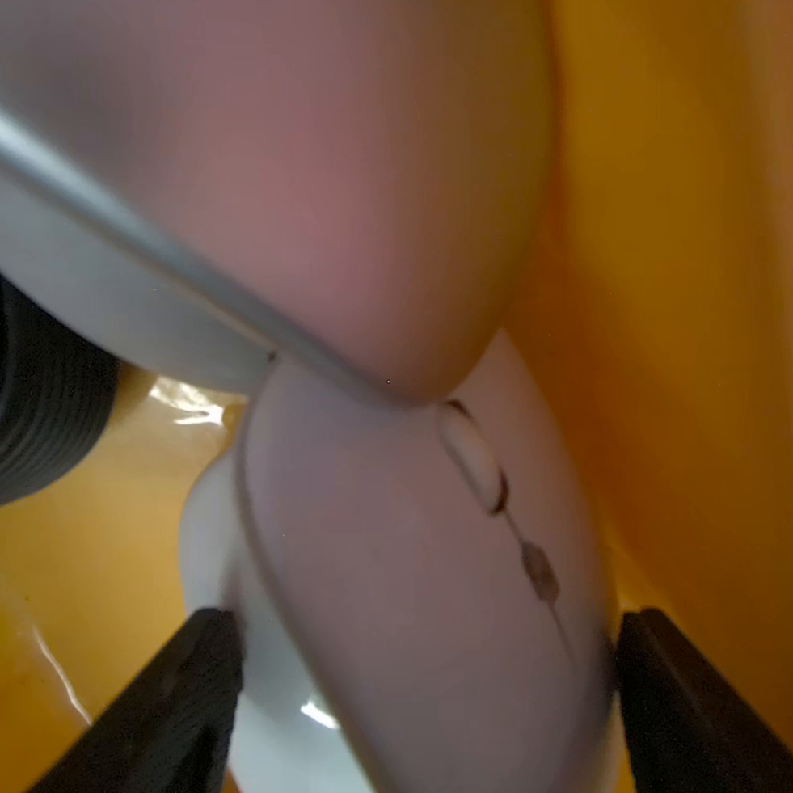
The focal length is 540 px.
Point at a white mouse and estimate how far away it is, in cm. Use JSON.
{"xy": [472, 607], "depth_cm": 7.2}
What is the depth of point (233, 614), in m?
0.079
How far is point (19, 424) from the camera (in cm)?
9.6
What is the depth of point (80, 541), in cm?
12.7
